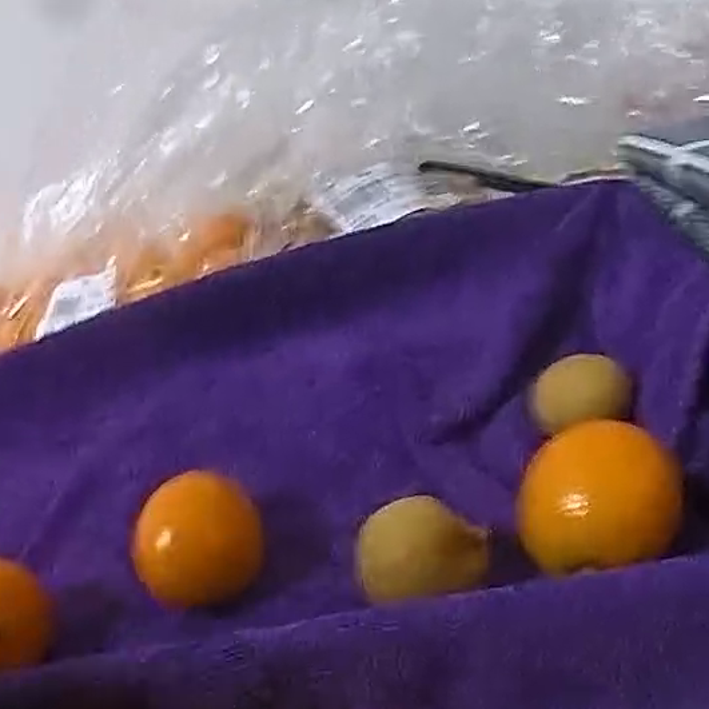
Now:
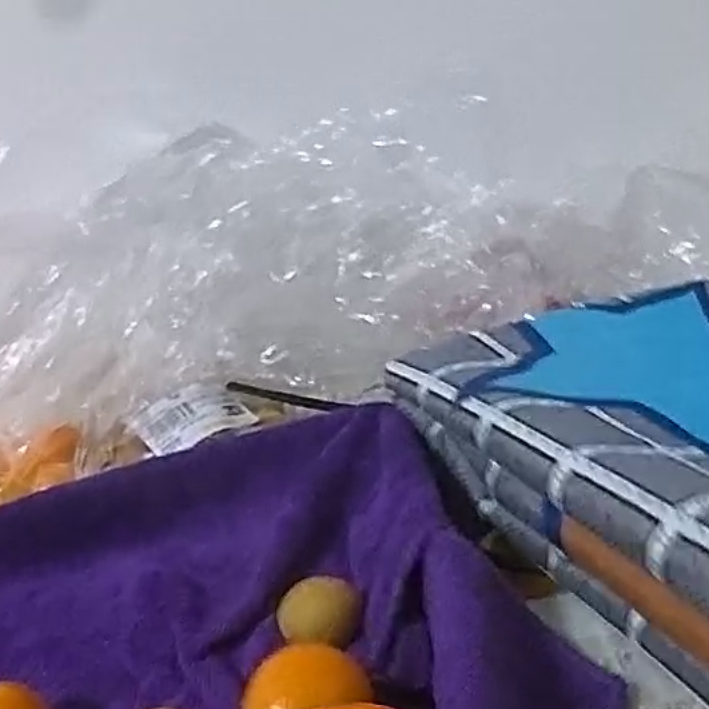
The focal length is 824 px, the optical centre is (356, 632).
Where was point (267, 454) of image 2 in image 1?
[487, 229]
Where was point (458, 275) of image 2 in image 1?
[671, 64]
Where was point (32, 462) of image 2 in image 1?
[198, 249]
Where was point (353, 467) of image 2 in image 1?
[594, 244]
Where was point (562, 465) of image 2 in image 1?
out of view
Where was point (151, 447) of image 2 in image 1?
[340, 226]
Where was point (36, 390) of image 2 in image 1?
[197, 176]
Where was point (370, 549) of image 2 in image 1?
[626, 331]
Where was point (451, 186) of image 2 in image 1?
out of view
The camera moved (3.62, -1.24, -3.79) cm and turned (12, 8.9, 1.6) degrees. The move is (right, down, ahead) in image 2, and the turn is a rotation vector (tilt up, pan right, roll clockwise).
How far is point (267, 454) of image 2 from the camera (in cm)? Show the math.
Match in image 1: (487, 229)
Lens distortion: too large to triangulate
Depth ≈ 33.4 cm
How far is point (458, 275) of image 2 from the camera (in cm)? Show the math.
Match in image 1: (671, 64)
Lens distortion: too large to triangulate
Depth ≈ 40.6 cm
